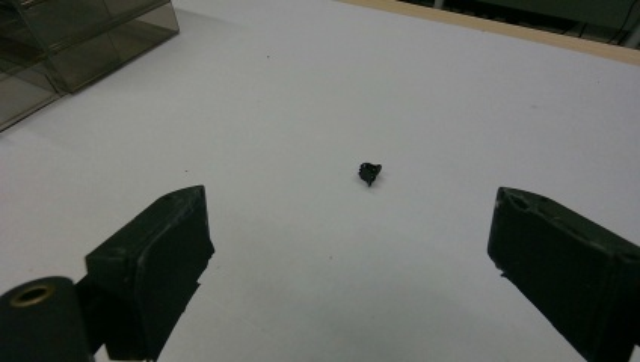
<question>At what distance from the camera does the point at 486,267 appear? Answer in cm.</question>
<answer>17.7</answer>
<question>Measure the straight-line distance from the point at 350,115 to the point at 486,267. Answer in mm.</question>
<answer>147</answer>
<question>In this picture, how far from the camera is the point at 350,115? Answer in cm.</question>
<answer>26.3</answer>
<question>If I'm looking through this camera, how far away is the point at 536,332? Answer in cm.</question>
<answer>15.5</answer>
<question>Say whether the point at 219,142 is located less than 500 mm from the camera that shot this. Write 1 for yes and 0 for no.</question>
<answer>1</answer>
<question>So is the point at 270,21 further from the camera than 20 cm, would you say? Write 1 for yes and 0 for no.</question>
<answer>1</answer>
